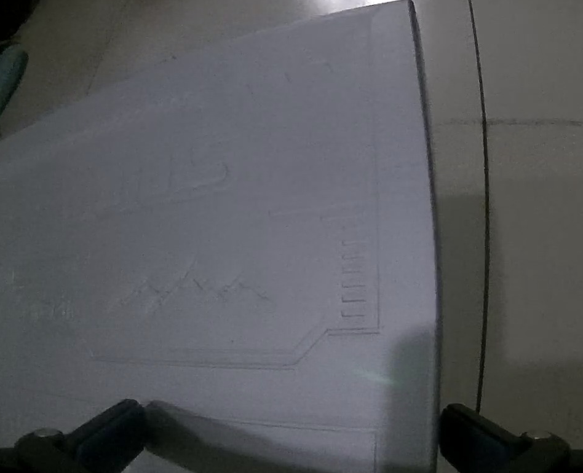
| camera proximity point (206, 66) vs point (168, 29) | Point (206, 66). |
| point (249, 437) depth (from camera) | 11.9 centimeters. |
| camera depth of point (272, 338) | 12.4 centimeters. |
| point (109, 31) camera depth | 76.8 centimeters. |
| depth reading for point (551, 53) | 38.7 centimeters. |
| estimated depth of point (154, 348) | 14.0 centimeters. |
